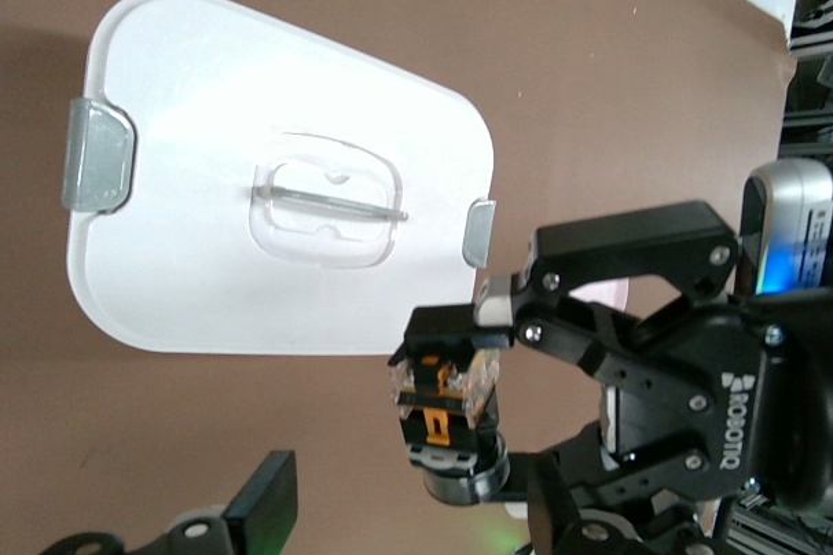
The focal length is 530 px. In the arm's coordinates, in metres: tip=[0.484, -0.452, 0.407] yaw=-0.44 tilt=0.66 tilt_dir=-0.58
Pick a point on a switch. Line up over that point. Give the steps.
Switch: pixel (447, 404)
Where the gripper would land: (200, 335)
Offset right in the picture ≈ 0.034 m
Offset up in the picture ≈ 0.012 m (as if seen from straight overhead; perspective puts the point's pixel below the landing spot)
Picture right, in the arm's axes = (cos(yaw), sin(yaw)) = (cos(-0.44), sin(-0.44)) = (0.905, -0.426)
Picture up, in the arm's axes = (-sin(yaw), cos(yaw)) = (0.426, 0.905)
Move = offset right × picture right + offset up × picture up = 0.034 × (0.905, -0.426) + 0.012 × (0.426, 0.905) = (0.036, -0.004) m
Goal = tip + move = (0.484, -0.452) + (0.036, -0.004) = (0.520, -0.456) m
Distance to move = √(0.036² + (-0.004)²) = 0.036 m
Lined up to begin with (within 0.02 m)? 0.036 ≥ 0.02, so no
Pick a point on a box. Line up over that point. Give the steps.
Box: pixel (275, 120)
Where the gripper would land: (200, 335)
Offset right in the picture ≈ 0.062 m
Offset up in the picture ≈ 0.146 m
Picture right, in the arm's axes = (cos(yaw), sin(yaw)) = (cos(-0.44), sin(-0.44)) = (0.905, -0.426)
Picture up, in the arm's axes = (-sin(yaw), cos(yaw)) = (0.426, 0.905)
Move = offset right × picture right + offset up × picture up = 0.062 × (0.905, -0.426) + 0.146 × (0.426, 0.905) = (0.118, 0.106) m
Goal = tip + move = (0.484, -0.452) + (0.118, 0.106) = (0.602, -0.346) m
Distance to move = √(0.118² + 0.106²) = 0.159 m
Lined up to begin with (within 0.02 m)? 0.159 ≥ 0.02, so no
